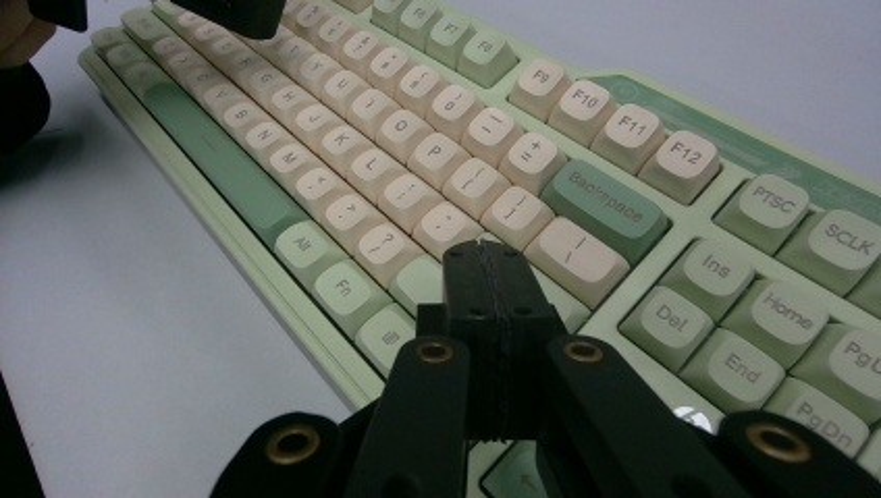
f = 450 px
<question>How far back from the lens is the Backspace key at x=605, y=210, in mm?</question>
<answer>Somewhere near 136 mm.</answer>
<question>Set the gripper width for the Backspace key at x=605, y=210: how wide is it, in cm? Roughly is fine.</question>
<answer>It measures about 2 cm.</answer>
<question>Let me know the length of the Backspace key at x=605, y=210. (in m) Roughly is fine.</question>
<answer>Roughly 0.04 m at its longest.</answer>
